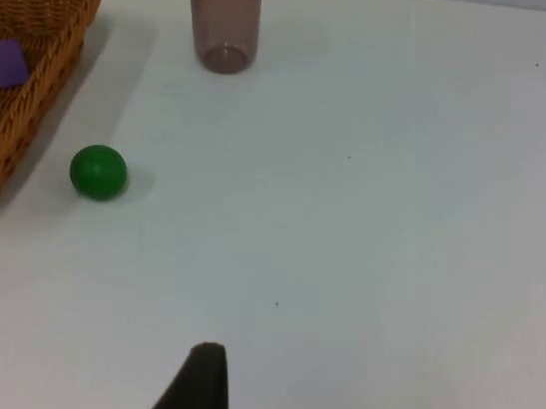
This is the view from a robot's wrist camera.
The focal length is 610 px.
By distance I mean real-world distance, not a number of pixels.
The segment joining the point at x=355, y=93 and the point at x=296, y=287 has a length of 0.25 metres.
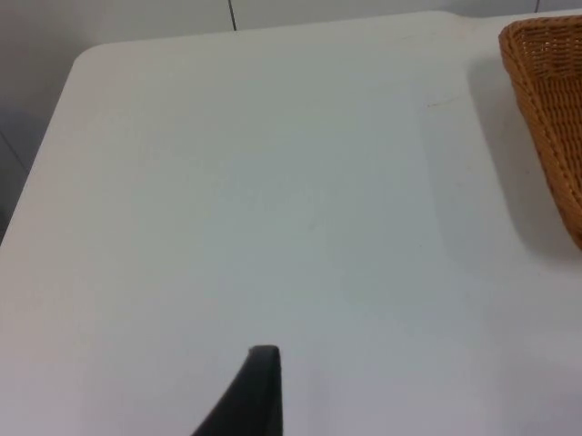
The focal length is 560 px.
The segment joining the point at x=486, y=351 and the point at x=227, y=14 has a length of 0.54 metres.
